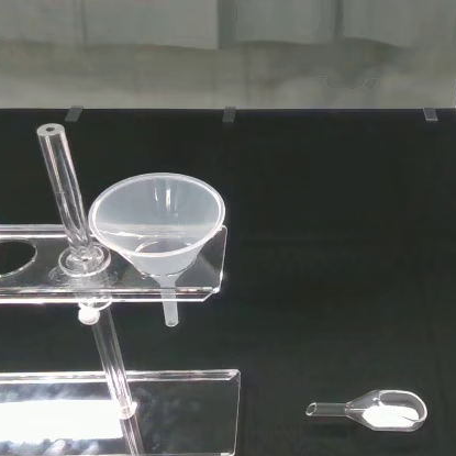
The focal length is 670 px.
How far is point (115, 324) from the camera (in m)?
0.68
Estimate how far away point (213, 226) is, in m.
0.45
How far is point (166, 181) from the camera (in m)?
0.48
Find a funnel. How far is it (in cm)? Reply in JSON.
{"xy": [157, 219], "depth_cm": 48.7}
